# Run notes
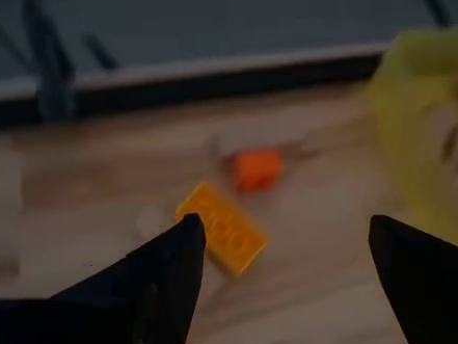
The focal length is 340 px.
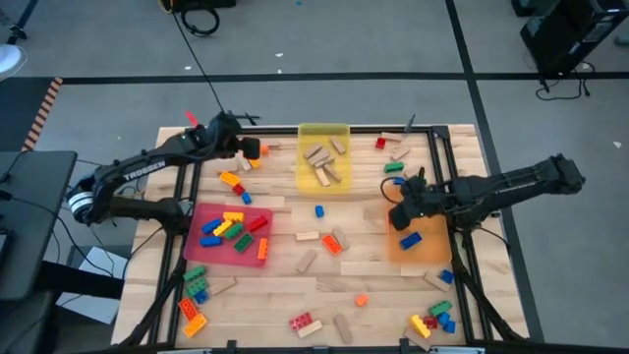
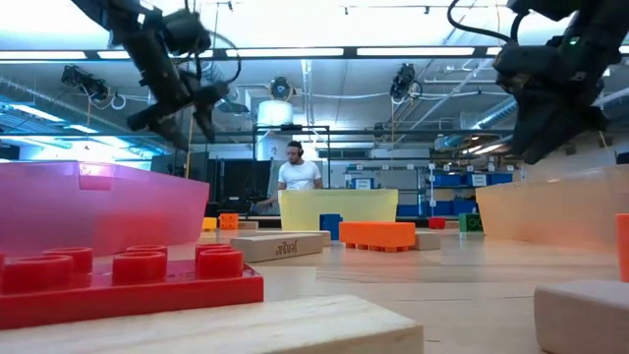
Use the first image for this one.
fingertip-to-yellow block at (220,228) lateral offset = left: 1.6 inches
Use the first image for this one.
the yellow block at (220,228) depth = 9.5 inches
